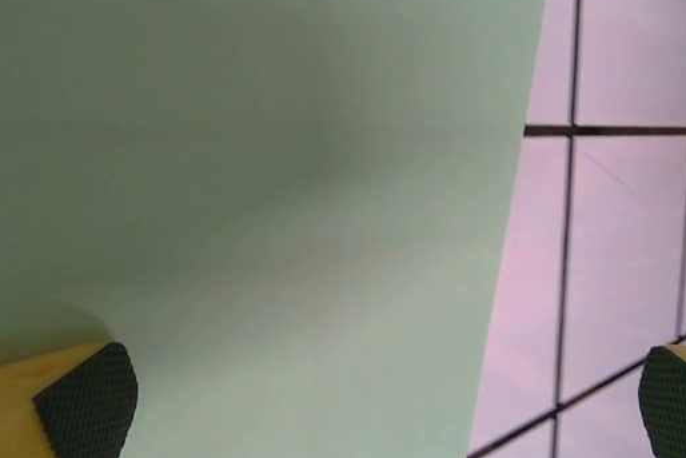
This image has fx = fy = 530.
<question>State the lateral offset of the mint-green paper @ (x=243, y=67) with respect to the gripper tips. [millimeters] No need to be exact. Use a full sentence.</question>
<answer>Lining my fingers up with the mint-green paper @ (x=243, y=67) takes a sideways move of 29 millimetres left.</answer>
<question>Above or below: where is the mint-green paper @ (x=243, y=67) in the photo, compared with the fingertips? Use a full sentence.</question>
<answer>In the photo, the mint-green paper @ (x=243, y=67) is above the fingertips.</answer>
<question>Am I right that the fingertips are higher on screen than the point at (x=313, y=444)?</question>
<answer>Yes.</answer>
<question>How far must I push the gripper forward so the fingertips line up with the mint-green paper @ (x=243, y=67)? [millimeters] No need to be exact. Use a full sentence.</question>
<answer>The remaining forward travel before the fingers are even with the mint-green paper @ (x=243, y=67) is 35 millimetres.</answer>
